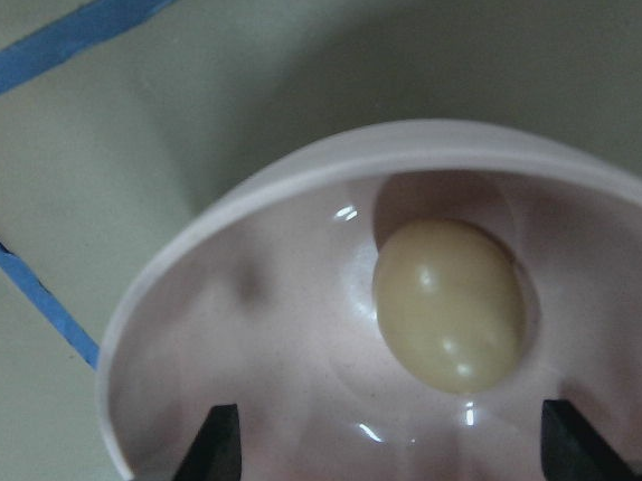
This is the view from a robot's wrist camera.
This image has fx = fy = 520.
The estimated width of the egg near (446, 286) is 0.042 m.
